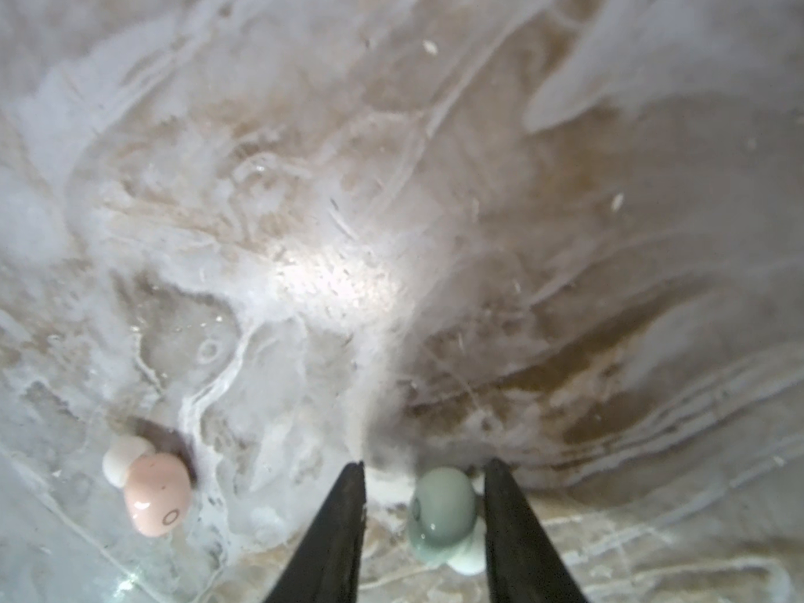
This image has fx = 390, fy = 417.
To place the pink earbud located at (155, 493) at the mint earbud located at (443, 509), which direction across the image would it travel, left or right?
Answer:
Right
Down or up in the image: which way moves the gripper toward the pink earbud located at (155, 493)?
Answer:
Down
